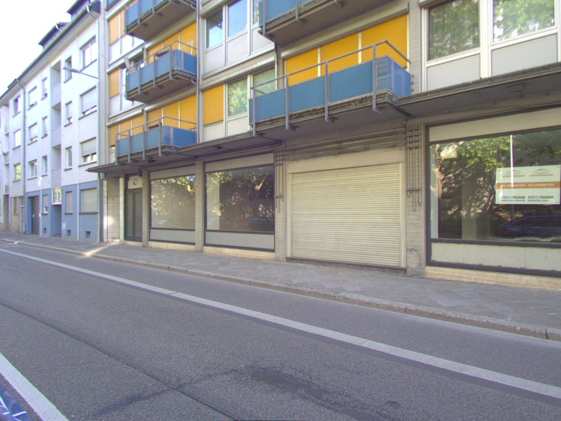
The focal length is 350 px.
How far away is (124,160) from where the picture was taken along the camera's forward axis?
14.0m

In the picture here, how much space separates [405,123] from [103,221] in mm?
16106

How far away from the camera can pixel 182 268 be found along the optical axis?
9.96 metres

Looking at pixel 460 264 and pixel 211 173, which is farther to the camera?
pixel 211 173

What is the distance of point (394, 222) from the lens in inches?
333

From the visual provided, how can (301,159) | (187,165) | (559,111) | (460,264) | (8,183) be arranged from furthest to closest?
1. (8,183)
2. (187,165)
3. (301,159)
4. (460,264)
5. (559,111)

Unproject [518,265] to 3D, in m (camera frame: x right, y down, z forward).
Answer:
(4.56, 1.03, 6.88)

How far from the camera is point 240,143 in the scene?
1077 cm

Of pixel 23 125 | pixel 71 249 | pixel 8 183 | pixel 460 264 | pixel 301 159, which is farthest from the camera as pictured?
pixel 8 183

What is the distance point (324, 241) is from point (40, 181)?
24.9 m

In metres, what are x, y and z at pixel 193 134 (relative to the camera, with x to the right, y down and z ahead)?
(-3.29, -2.78, 13.06)

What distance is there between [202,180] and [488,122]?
924 cm

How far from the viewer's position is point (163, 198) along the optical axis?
16192 millimetres

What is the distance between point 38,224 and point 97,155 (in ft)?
32.7

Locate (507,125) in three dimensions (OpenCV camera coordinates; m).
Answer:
(4.44, -1.61, 7.01)

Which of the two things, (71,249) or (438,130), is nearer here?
(438,130)

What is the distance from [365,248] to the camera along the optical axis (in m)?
8.91

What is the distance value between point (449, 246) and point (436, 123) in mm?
2639

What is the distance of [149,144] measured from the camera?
41.8 ft

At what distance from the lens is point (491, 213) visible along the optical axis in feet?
45.6

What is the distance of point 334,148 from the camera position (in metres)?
9.47

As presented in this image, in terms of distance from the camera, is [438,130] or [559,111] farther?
[438,130]

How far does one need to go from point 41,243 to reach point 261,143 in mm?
16722
